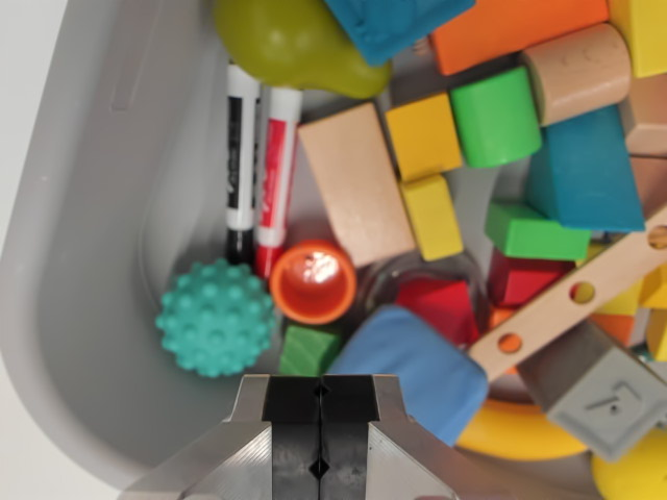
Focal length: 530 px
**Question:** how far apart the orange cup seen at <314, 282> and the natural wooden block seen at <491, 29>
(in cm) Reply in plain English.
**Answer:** Roughly 17.9 cm.

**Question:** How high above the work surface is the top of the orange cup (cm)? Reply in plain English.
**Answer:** It reaches 3.2 cm.

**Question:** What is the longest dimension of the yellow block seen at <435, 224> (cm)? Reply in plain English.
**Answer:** around 4.5 cm

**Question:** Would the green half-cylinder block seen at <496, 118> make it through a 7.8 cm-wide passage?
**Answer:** Yep.

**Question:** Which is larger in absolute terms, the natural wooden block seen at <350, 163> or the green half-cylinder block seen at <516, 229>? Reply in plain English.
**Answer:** The natural wooden block, at its longest.

